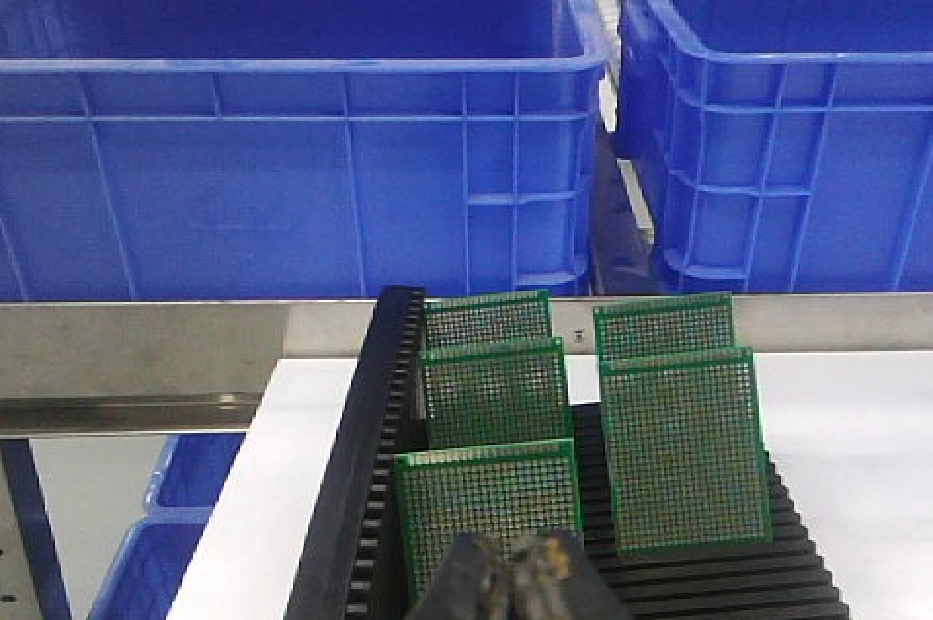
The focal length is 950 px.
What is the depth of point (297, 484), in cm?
47.3
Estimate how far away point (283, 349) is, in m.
0.602
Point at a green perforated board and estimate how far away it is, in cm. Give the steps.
Position in the image: (686, 451)
Edge pixels: (675, 356), (695, 544)
Apparent size = √((695 − 675)² + (544 − 356)²) = 189 px
Actual size ≈ 7.4 cm
Distance = focal length × actual size / apparent size = 950 × 7.4 / 189 = 37.2 cm
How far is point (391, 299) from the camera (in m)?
0.438
